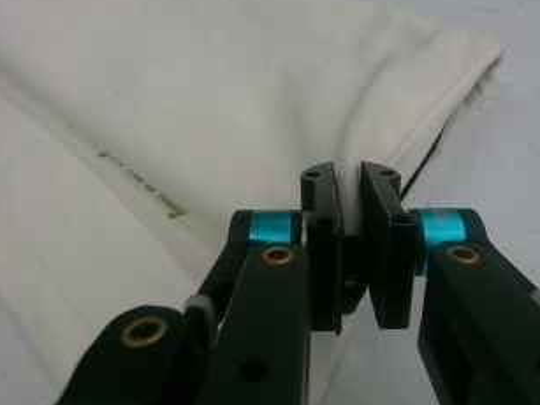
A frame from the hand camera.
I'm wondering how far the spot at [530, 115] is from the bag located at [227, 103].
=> 0.139 metres
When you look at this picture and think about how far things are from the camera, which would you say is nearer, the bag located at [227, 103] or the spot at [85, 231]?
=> the spot at [85, 231]
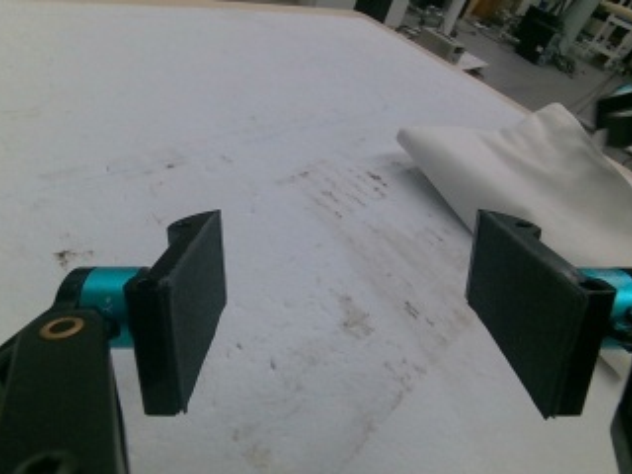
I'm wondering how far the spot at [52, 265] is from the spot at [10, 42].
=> 0.185 metres
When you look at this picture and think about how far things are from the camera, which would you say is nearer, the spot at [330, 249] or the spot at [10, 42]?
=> the spot at [330, 249]
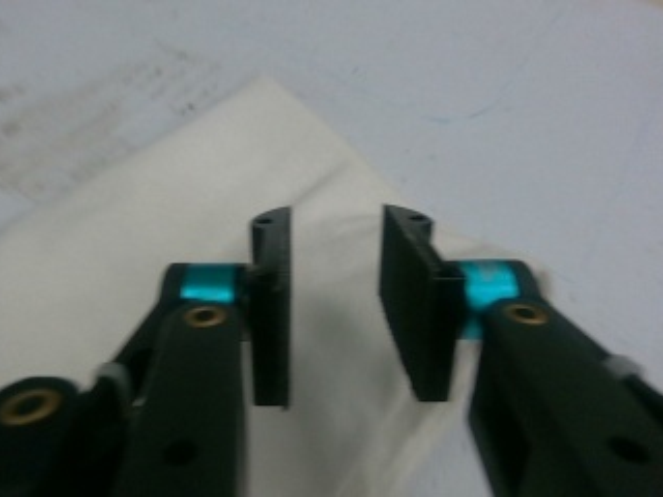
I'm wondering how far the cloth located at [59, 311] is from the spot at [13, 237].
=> 0.045 metres
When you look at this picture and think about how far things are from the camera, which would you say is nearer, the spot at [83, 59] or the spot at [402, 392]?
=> the spot at [402, 392]
